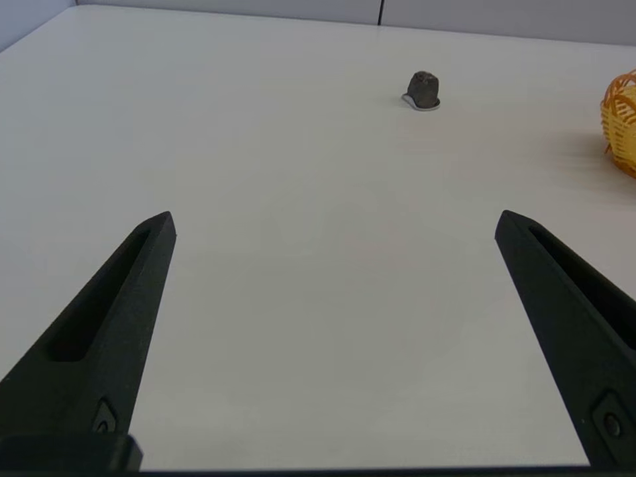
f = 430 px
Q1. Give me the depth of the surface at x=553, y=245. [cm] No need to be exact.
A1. 10 cm

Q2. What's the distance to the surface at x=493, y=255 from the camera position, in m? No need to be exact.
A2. 0.26 m

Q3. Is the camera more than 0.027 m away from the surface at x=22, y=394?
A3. yes

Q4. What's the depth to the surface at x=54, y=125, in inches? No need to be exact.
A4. 14 in

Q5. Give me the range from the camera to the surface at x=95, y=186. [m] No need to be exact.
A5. 0.29 m

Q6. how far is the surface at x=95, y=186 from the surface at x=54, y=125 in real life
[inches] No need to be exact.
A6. 4 in

